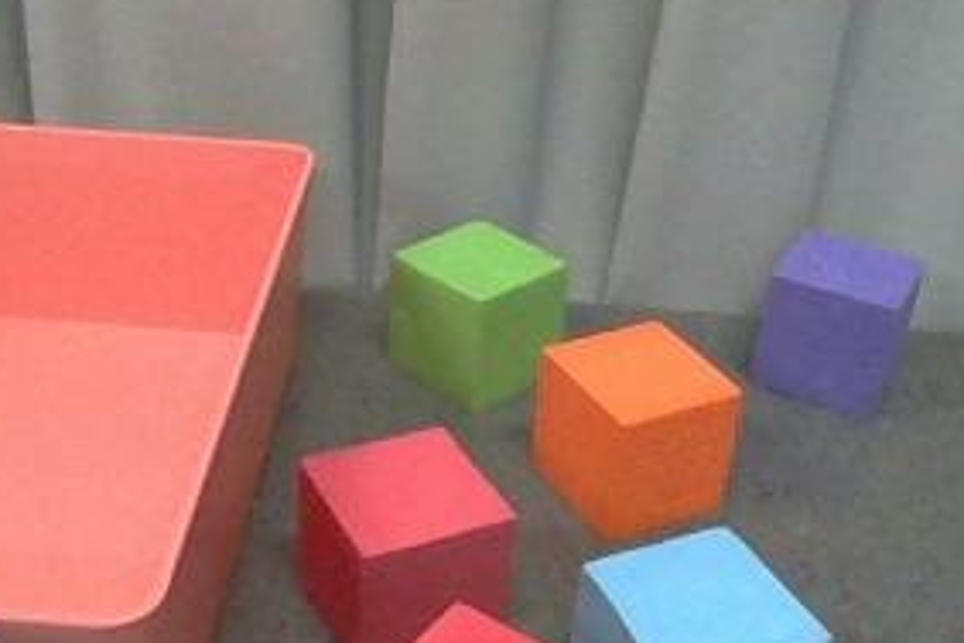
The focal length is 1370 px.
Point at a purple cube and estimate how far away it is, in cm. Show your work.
Position in the image: (842, 295)
Edges: (812, 402), (857, 245)
Span in the image = √((857 − 812)² + (402 − 245)²) = 163 px
Real span ≈ 7.9 cm
Distance = focal length × real span ÷ span in the image = 1370 × 7.9 ÷ 163 = 66.4 cm
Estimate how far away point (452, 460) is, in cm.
50.5
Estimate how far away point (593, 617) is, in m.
0.46
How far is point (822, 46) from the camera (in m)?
0.65
